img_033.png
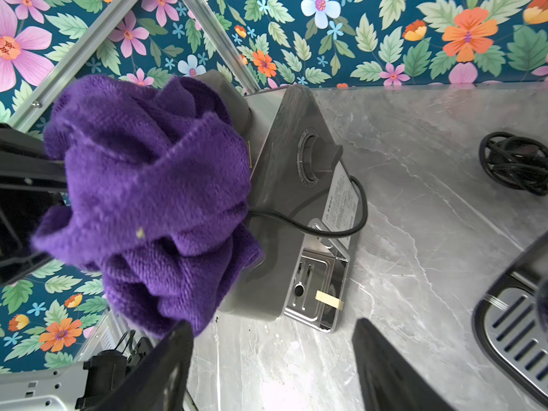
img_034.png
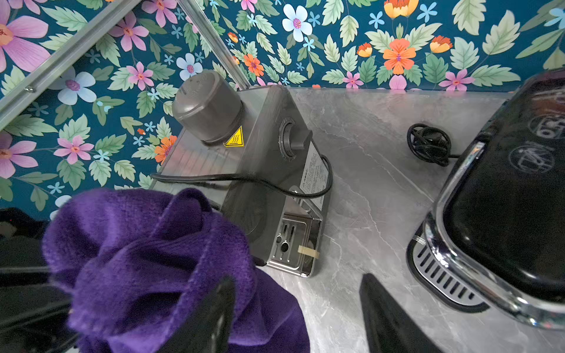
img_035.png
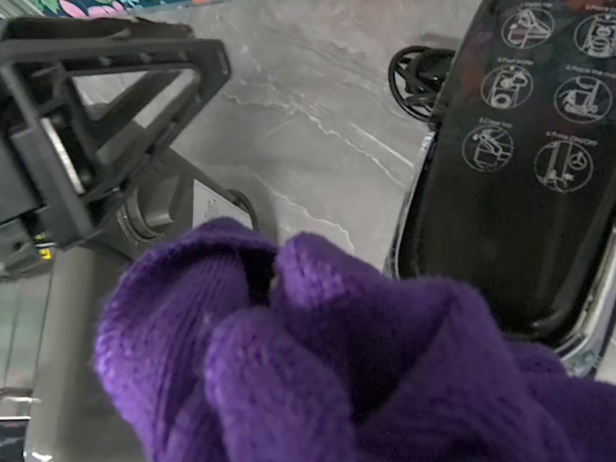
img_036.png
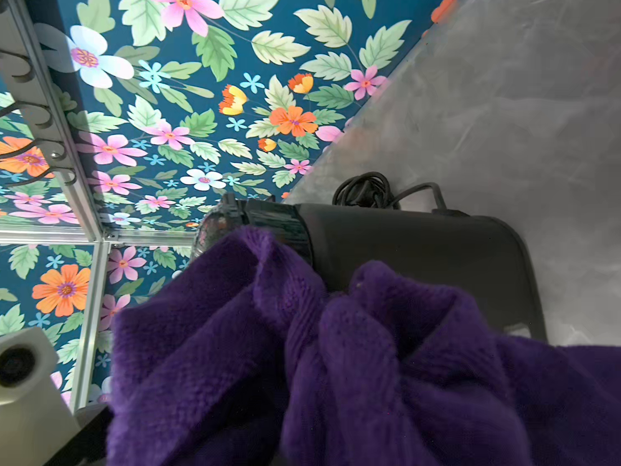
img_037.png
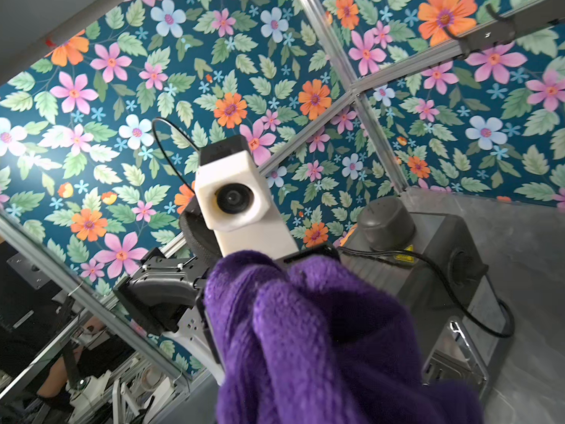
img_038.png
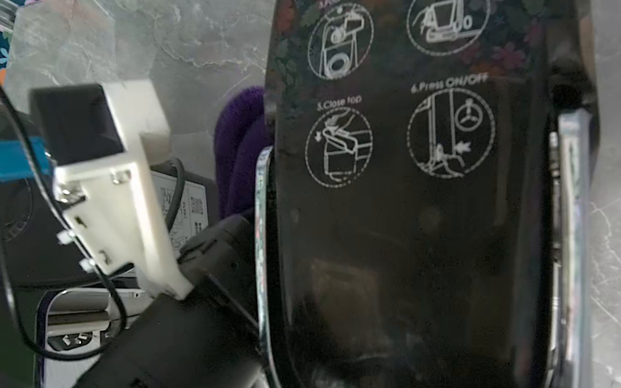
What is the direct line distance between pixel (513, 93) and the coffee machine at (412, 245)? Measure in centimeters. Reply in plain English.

distance from pixel (513, 93) to the coffee machine at (412, 245) is roughly 4.3 centimetres

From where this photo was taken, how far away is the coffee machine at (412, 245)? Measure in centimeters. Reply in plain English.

Relative to the camera, the coffee machine at (412, 245) sits at a depth of 10.9 centimetres.

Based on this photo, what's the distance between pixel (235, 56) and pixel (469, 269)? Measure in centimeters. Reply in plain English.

A straight line from pixel (235, 56) to pixel (469, 269) would be 45.0 centimetres long.

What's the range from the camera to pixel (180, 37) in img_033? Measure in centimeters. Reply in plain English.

The camera is separated from pixel (180, 37) in img_033 by 60.2 centimetres.

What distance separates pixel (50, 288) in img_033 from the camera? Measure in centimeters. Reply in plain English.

From the lens, pixel (50, 288) in img_033 is about 58.6 centimetres away.

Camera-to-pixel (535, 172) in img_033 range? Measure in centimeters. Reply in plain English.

The depth of pixel (535, 172) in img_033 is 29.8 centimetres.

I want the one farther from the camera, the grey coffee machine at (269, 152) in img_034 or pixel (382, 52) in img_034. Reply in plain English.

Between the grey coffee machine at (269, 152) in img_034 and pixel (382, 52) in img_034, the one lying at greater depth is pixel (382, 52) in img_034.

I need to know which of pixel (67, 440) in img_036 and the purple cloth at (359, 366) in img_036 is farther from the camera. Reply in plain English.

Ranking pixel (67, 440) in img_036 and the purple cloth at (359, 366) in img_036 by depth, the farther comes out as pixel (67, 440) in img_036.

